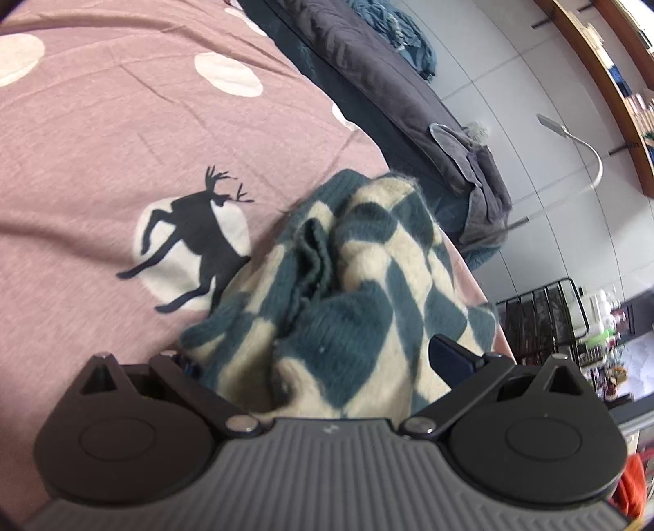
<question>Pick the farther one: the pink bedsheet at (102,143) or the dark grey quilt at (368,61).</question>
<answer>the dark grey quilt</answer>
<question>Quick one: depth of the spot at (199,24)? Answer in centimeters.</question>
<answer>21.1 centimeters</answer>
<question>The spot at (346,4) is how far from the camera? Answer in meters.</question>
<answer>0.940 meters</answer>
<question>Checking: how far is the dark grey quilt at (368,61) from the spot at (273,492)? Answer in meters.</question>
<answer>0.911 meters</answer>
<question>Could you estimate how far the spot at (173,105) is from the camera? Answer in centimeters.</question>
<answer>16.7 centimeters</answer>
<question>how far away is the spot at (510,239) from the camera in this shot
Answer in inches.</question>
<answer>54.8 inches</answer>
